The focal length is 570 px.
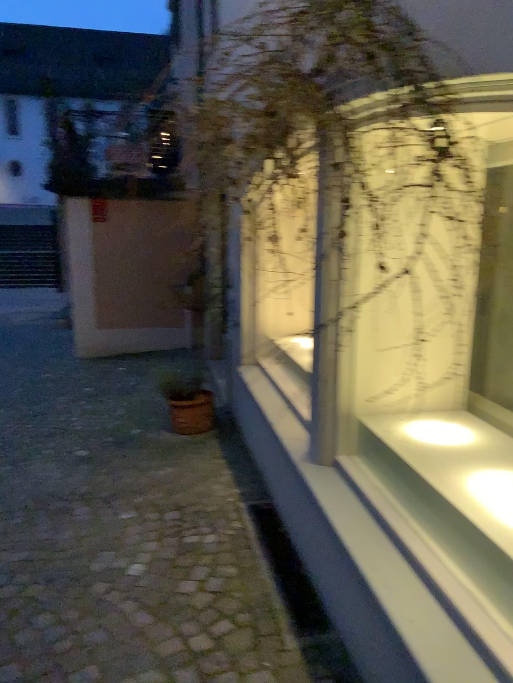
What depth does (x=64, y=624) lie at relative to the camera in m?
2.13

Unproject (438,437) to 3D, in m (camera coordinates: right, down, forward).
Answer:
(0.66, 0.38, 2.06)

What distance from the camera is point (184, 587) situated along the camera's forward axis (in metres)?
2.31

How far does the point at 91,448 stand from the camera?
416cm

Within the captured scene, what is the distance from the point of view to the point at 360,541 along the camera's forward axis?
177cm

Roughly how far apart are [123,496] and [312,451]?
143 centimetres

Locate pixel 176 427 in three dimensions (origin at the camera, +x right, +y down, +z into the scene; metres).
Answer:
(-0.60, 0.70, 4.30)

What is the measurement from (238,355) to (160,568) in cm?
178

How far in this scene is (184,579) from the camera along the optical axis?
2.36m

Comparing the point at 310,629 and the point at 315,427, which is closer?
the point at 310,629

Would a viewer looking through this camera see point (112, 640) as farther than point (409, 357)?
No

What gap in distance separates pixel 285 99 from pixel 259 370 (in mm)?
2144

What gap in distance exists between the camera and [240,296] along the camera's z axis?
383 centimetres

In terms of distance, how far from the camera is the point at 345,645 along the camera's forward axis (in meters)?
1.86

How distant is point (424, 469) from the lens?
1.77 m

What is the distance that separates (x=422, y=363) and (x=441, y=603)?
1.10 meters

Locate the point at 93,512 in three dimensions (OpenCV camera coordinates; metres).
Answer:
(-0.88, 0.97, 3.07)

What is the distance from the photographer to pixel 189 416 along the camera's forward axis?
428 centimetres

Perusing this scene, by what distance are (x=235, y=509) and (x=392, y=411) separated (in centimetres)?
112

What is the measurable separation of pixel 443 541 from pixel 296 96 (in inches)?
52.1
